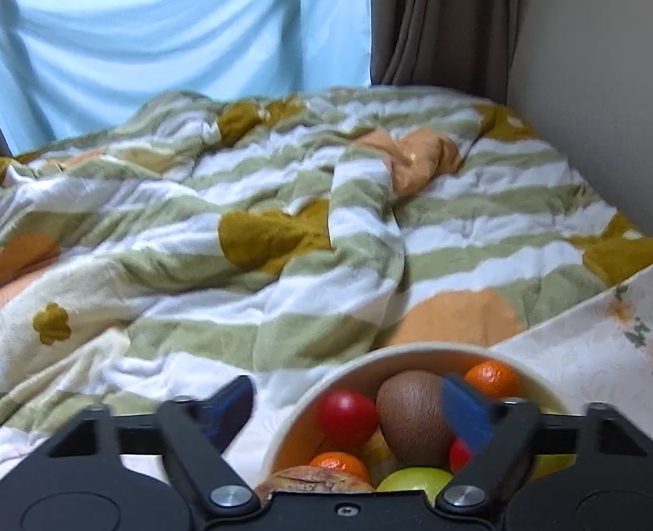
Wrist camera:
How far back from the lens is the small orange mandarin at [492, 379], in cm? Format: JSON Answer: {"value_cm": 20.0}
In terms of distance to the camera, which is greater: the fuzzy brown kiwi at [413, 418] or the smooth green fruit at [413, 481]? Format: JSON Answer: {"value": "fuzzy brown kiwi"}
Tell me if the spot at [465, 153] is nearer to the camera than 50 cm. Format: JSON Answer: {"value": false}
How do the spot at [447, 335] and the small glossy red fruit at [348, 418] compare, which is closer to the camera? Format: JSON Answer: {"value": "small glossy red fruit at [348, 418]"}
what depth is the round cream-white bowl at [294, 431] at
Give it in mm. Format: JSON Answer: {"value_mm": 198}
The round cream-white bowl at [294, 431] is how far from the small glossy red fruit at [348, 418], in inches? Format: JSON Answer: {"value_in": 1.2}
